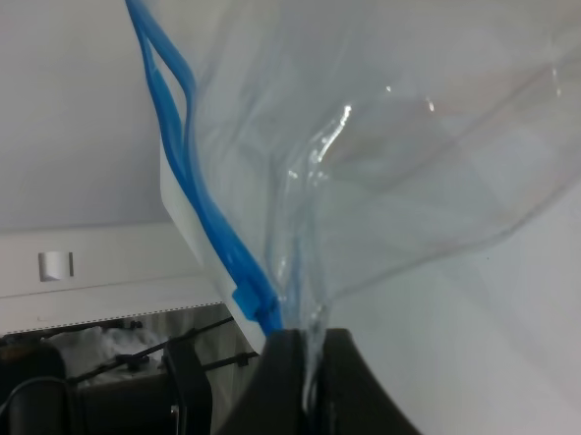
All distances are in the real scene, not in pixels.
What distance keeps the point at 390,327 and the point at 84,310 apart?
1.474 metres

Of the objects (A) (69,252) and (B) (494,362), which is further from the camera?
(A) (69,252)

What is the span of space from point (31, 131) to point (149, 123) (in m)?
0.158

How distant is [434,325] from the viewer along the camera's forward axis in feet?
1.005

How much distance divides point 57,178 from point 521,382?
78.1 centimetres

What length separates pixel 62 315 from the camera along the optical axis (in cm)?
164.6

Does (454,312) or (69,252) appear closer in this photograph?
(454,312)

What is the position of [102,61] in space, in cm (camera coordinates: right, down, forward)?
(-24.6, -20.4, 78.1)

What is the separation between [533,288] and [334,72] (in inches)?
7.57

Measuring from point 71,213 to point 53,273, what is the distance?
71.5 cm

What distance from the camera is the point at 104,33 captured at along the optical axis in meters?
0.758

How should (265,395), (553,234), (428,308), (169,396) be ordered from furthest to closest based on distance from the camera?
(169,396) > (428,308) > (553,234) > (265,395)

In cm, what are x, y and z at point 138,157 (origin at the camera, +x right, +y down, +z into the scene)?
(-23.1, -9.1, 90.0)

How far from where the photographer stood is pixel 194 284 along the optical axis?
1729mm

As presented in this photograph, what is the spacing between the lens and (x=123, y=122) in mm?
852

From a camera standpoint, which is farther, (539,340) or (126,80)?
(126,80)

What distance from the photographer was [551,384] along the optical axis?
239 mm

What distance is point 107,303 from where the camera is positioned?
5.483 feet

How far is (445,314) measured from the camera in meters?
0.298

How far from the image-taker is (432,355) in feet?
1.015

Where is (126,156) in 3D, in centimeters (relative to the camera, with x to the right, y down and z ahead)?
(-24.7, -9.2, 89.2)

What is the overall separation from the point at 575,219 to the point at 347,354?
15.6cm

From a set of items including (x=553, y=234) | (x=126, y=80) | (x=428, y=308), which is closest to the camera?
(x=553, y=234)
